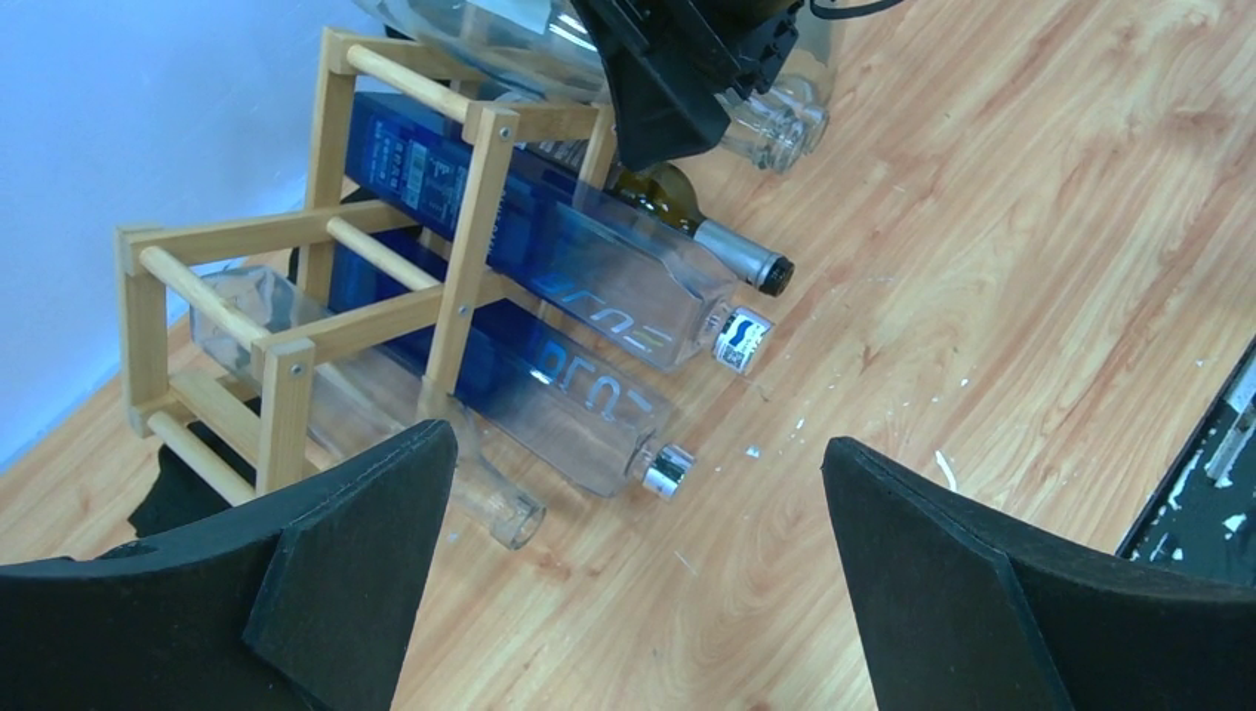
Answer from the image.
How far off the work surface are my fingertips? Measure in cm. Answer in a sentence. The tool tip's height over the work surface is 32.7 centimeters.
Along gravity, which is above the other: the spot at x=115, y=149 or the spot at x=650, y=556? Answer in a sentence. The one that's higher is the spot at x=115, y=149.
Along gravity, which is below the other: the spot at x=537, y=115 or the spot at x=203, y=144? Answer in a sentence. Of the spot at x=537, y=115 and the spot at x=203, y=144, the spot at x=203, y=144 is lower.
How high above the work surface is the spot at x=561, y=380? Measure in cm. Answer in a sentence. The spot at x=561, y=380 is 8.9 centimeters above the work surface.
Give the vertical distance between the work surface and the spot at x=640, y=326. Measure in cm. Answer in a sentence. Measured up from the work surface, the spot at x=640, y=326 is at 14.9 centimeters.
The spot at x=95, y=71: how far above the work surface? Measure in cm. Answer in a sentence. The spot at x=95, y=71 is 17.8 centimeters above the work surface.
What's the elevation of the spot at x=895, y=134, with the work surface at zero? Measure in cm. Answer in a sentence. Measured up from the work surface, the spot at x=895, y=134 is at 0.0 centimeters.
